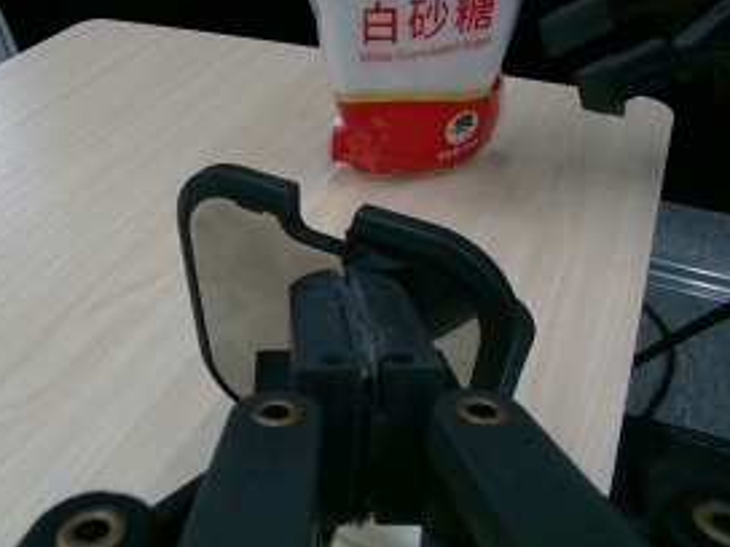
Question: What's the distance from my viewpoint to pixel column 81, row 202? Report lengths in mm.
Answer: 373

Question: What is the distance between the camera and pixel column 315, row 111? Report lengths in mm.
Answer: 464

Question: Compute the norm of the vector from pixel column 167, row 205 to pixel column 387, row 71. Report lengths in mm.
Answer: 163

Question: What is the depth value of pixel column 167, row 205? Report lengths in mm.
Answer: 371

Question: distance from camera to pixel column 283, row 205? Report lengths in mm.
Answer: 113

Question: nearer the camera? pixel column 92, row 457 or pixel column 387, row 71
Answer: pixel column 92, row 457

